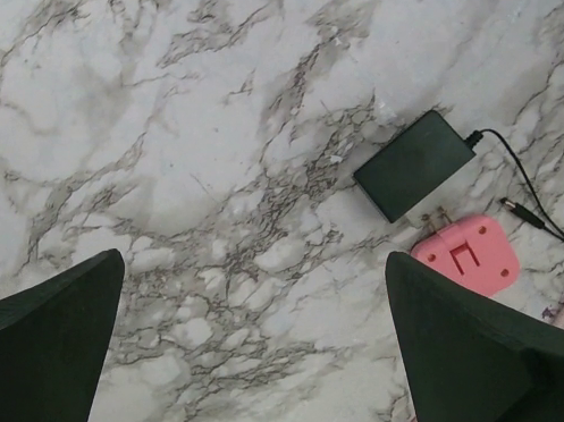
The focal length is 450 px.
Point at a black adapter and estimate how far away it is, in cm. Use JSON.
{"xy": [422, 155], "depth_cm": 29.9}
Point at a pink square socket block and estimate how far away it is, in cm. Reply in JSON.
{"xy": [470, 250], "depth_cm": 31.6}
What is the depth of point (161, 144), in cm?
34.3
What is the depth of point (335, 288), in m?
0.342
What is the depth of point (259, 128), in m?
0.337
